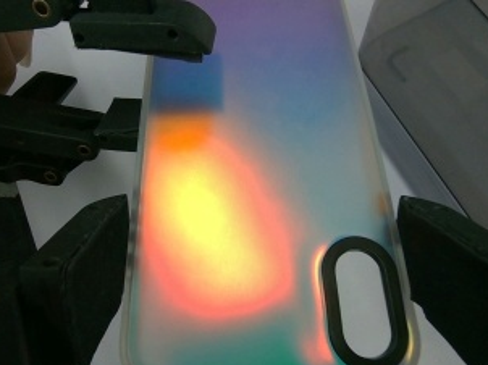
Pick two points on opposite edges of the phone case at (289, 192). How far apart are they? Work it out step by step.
True span ≈ 6.4 cm
Endpoints: (136, 192), (387, 192)
Span in pixels = 387 - 136 = 251 px
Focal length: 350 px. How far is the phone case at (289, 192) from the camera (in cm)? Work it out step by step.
Depth = focal length * true span / span in pixels = 350 * 6.4 / 251 = 8.9 cm
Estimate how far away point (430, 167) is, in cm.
21.9
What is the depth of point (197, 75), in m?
0.103
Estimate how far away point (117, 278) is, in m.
0.076
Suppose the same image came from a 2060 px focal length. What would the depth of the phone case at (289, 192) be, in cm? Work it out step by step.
Depth = focal length * true span / span in pixels = 2060 * 6.4 / 251 = 52.5 cm
